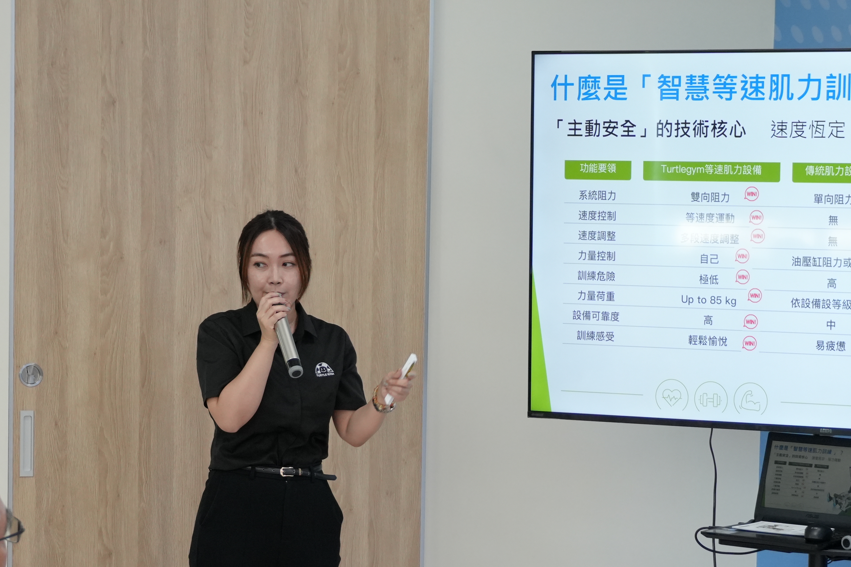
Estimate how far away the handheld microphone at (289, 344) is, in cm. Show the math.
Opposite edges: (279, 319), (299, 377)
Physical span parallel to the image plane ≈ 14.1 cm
Span in the image = √((299 - 279)² + (377 - 319)²) = 61 px
Focal length ≈ 2660 px
Depth = focal length × physical span / span in the image = 2660 × 14.1 / 61 = 614.9 cm
